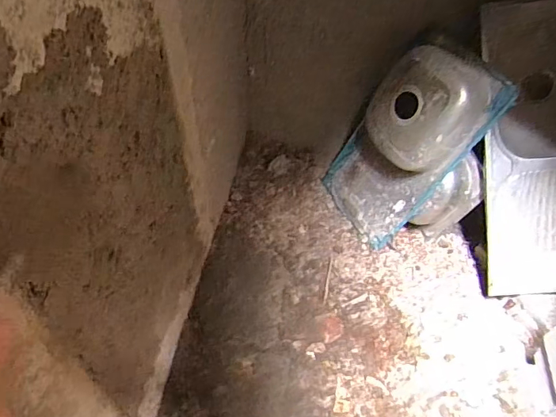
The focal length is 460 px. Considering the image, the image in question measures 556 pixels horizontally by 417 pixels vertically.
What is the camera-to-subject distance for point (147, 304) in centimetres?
104.4

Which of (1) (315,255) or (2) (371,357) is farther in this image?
(1) (315,255)

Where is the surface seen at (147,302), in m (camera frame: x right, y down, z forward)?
(-0.295, 0.212, 1.042)

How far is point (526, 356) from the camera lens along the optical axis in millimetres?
1430

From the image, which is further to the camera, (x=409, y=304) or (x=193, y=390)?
(x=409, y=304)

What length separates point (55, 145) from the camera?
0.614m

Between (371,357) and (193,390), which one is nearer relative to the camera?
(193,390)

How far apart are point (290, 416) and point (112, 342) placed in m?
0.647

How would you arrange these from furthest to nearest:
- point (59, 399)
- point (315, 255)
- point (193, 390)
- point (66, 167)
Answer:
point (315, 255)
point (193, 390)
point (59, 399)
point (66, 167)

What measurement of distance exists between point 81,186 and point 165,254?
0.454m

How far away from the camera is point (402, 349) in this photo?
1.461 metres

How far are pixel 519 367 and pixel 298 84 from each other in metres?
1.233

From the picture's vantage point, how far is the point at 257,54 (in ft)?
5.551

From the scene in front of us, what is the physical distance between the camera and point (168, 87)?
1007 millimetres

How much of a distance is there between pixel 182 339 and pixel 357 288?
61.7cm

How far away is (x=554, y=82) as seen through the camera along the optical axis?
4.527 ft

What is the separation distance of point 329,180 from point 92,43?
1.278 metres

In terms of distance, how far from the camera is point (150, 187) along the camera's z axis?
38.16 inches

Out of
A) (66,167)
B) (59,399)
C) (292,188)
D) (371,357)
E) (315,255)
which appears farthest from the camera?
(292,188)

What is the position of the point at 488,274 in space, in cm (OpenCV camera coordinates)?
(73.2, 23.0, 160.2)

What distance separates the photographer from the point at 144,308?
3.369 feet

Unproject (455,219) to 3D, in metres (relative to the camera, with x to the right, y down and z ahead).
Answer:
(0.643, 0.039, 1.672)

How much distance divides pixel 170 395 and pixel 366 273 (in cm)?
77.8
